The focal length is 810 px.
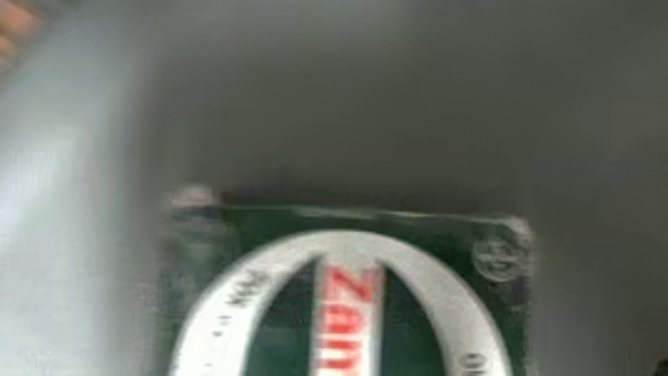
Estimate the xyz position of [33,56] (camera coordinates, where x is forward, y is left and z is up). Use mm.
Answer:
(153, 58, 26)

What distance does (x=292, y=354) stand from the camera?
5.04 inches

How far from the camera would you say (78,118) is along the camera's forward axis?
158mm

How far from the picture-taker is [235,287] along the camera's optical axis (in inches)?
5.13

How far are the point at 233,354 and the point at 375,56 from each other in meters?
0.067

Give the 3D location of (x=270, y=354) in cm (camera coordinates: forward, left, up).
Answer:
(12.8, 1.0, -2.6)

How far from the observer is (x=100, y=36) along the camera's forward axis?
157 millimetres

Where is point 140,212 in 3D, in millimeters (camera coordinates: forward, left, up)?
(159, 38, -5)

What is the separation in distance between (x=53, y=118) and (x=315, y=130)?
5.2 cm

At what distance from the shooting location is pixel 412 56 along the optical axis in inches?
6.39

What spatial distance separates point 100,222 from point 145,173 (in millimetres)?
13

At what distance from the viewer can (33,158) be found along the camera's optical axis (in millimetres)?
157

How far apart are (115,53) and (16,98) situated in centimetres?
2.1

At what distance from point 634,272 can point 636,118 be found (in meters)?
0.030

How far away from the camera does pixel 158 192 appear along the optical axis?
0.159m

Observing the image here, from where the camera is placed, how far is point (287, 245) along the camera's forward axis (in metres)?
0.131

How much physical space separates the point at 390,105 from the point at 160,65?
46 millimetres

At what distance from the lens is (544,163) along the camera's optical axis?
16.2 centimetres
